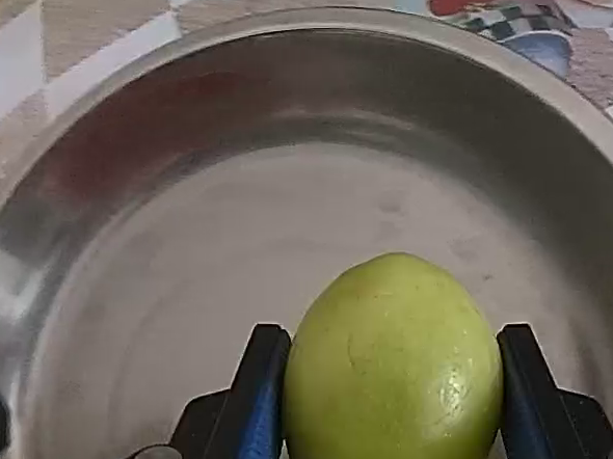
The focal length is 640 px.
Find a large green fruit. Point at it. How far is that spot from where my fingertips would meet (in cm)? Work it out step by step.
Where the fingertips would meet: at (391, 355), depth: about 12.9 cm
Large green fruit: at (391, 372), depth: about 9.6 cm
Forward = object depth - fingertip depth = 9.6 - 12.9 = -3.3 cm
Right of the fingertips: about 0.0 cm
Down from the fingertips: about -0.7 cm
Distance = sqrt(forward^2 + right^2 + down^2) = sqrt((-3.3)^2 + 0.0^2 + (-0.7)^2) = 3.4 cm
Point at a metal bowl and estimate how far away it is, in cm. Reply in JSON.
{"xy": [275, 152], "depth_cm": 19.6}
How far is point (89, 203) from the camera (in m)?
0.196
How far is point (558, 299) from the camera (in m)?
0.158
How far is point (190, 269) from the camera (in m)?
0.191
